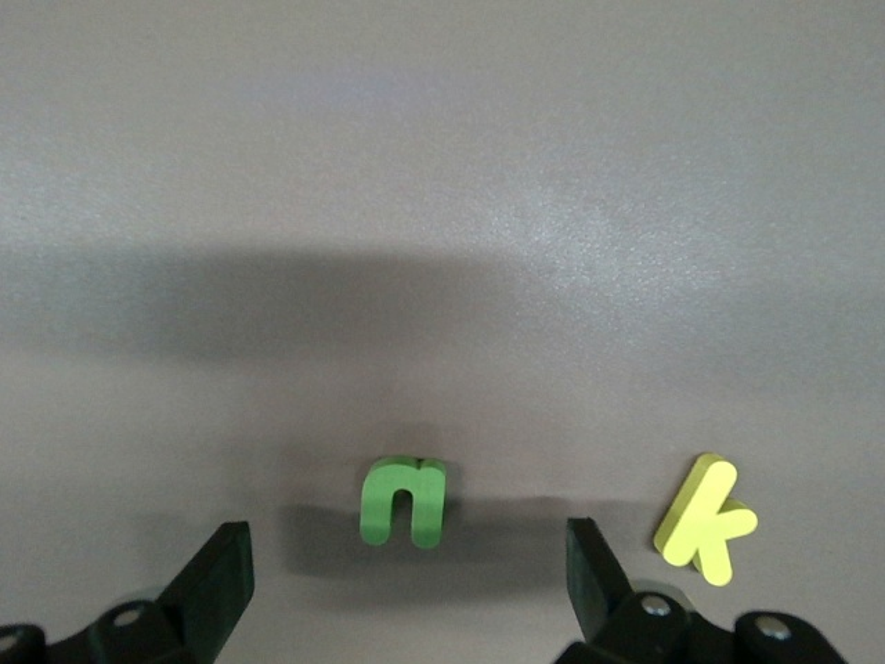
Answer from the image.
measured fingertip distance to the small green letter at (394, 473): 1.0 inches
